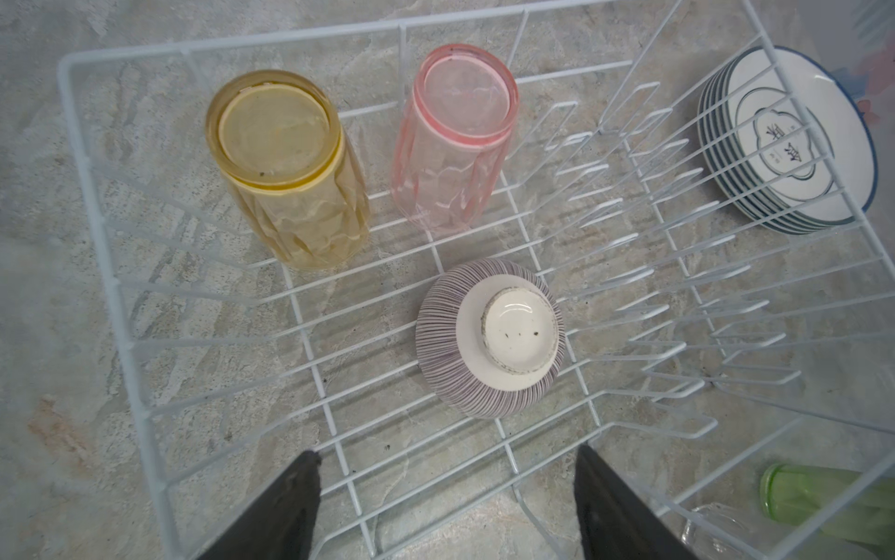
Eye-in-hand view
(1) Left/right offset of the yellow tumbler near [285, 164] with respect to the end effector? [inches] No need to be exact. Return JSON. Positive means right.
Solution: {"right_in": -3}
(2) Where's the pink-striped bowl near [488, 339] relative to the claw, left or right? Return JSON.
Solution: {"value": "right"}
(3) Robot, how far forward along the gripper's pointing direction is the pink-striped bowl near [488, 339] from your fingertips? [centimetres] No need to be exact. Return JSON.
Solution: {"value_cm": 9}
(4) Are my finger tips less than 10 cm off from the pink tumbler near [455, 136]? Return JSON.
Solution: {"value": false}
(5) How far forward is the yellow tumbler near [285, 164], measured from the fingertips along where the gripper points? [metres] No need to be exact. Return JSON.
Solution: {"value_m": 0.10}
